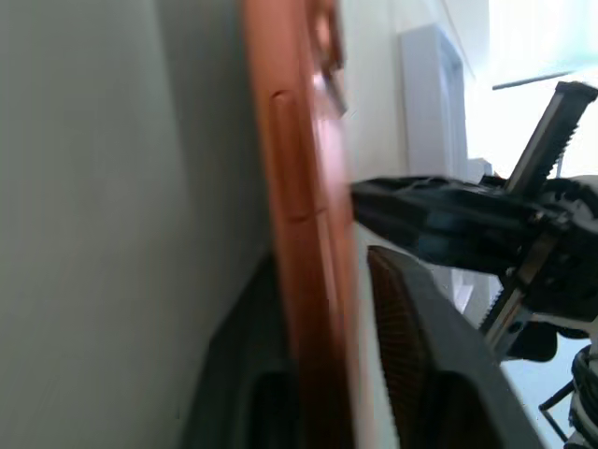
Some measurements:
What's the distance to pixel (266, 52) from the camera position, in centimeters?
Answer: Pixel (266, 52) sits about 5.9 centimeters away.
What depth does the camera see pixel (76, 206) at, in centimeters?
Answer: I'd say 6.2 centimeters.
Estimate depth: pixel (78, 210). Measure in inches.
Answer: I'd estimate 2.4 inches.
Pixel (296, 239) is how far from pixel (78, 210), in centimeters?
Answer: About 3.7 centimeters.
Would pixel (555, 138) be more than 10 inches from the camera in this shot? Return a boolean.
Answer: False
